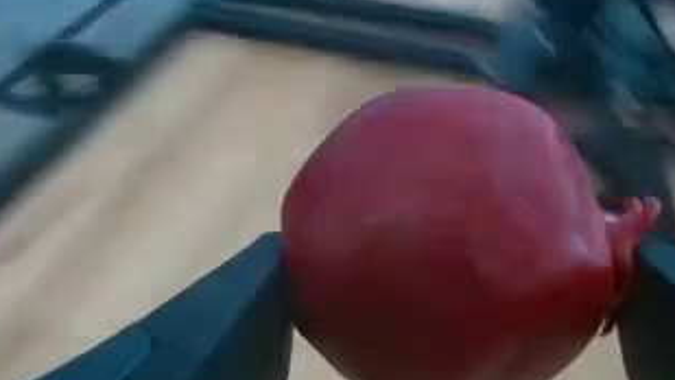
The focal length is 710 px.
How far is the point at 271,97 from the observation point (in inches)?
23.96

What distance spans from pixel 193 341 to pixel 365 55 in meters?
0.576

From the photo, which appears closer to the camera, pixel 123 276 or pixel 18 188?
pixel 123 276

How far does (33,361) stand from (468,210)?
432mm

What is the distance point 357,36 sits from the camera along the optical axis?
637 mm

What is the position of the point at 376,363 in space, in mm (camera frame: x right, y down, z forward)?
(5, 23, 96)

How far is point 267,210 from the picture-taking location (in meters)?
0.515

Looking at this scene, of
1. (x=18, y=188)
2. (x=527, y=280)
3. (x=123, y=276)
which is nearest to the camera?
(x=527, y=280)

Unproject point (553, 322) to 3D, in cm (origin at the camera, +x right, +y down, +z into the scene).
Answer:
(2.8, 1.7, 9.0)

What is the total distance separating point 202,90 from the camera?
2.073ft

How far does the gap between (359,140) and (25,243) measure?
0.490 m

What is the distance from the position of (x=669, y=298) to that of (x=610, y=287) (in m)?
0.010

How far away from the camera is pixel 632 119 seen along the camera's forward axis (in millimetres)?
299

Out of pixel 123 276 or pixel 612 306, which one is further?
pixel 123 276

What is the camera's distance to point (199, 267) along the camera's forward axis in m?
0.489

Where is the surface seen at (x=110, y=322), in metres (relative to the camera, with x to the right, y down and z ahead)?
(-0.142, 0.083, 0.469)

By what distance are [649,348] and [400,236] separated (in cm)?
3.5

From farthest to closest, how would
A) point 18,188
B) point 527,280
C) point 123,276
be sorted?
point 18,188 → point 123,276 → point 527,280

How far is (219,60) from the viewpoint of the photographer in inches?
26.05

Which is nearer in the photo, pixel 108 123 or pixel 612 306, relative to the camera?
pixel 612 306

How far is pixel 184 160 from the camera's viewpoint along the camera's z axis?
568 millimetres

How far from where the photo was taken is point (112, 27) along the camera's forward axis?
2.413m

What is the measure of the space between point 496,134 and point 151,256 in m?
0.438
